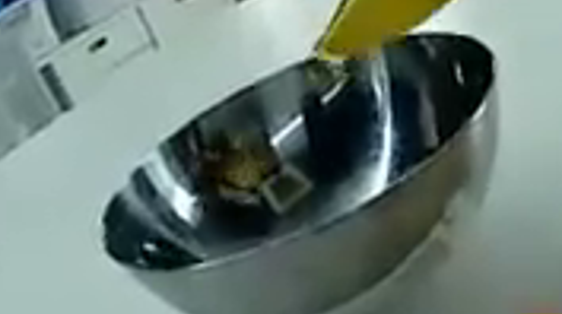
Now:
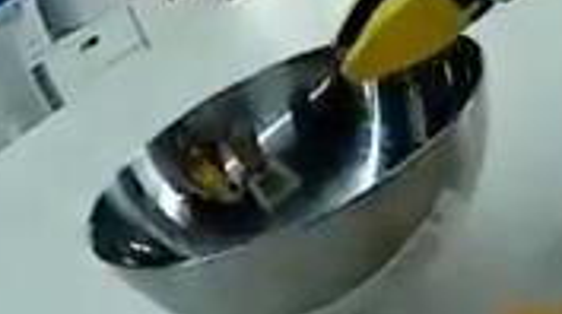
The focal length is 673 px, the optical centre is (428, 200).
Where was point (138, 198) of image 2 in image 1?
[150, 199]
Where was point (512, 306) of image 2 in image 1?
[522, 309]
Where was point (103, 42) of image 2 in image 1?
[111, 44]
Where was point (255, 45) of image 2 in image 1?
[264, 47]
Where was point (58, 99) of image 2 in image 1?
[67, 100]
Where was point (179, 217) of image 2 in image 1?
[191, 218]
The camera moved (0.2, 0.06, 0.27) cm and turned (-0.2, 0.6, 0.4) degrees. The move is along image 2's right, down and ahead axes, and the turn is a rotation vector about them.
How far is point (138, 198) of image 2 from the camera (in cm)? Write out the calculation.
Same point in image 1: (150, 199)
Lens distortion: too large to triangulate
Depth ~ 33.7 cm
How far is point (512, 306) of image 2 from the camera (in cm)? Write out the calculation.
Same point in image 1: (522, 309)
Lens distortion: small
Corrected for the turn = (522, 309) rotated by (0.2, -0.6, -0.4) degrees = (516, 306)
Disparity in x = 516 - 512 = 4 px, too small to triangulate
Depth ~ 29.3 cm
